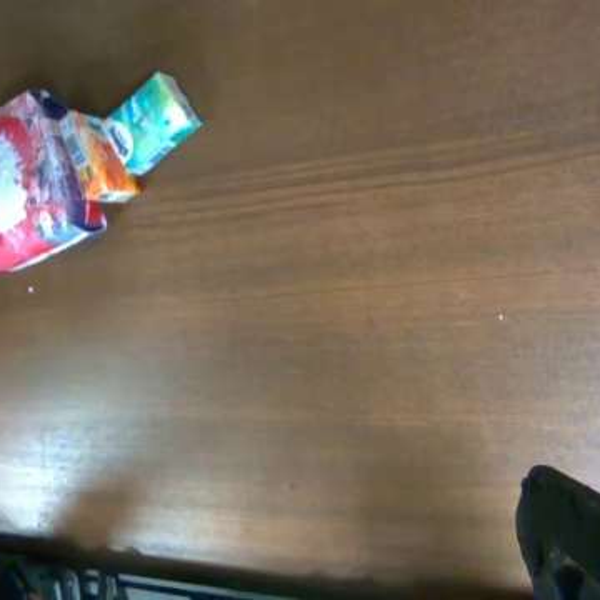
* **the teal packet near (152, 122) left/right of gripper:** left
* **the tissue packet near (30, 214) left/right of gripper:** left
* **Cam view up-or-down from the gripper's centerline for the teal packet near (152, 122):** up
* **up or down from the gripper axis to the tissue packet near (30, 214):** down
